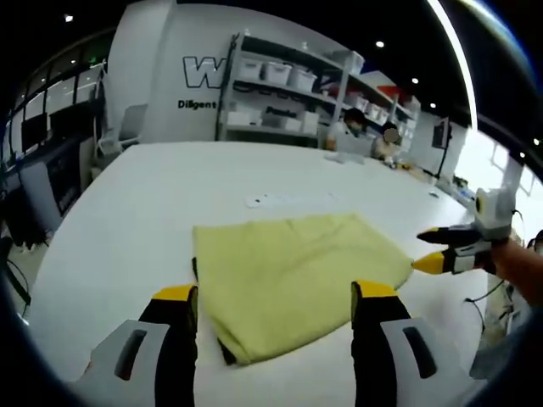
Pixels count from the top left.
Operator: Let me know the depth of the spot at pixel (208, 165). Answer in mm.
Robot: 542 millimetres
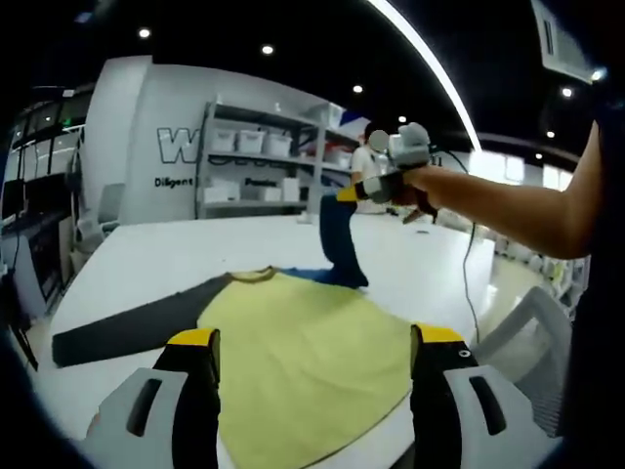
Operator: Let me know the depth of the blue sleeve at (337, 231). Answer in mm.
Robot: 406 millimetres
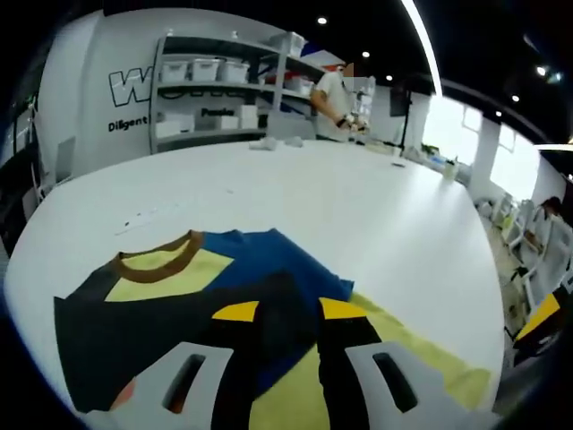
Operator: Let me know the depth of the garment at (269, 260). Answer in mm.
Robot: 222 millimetres
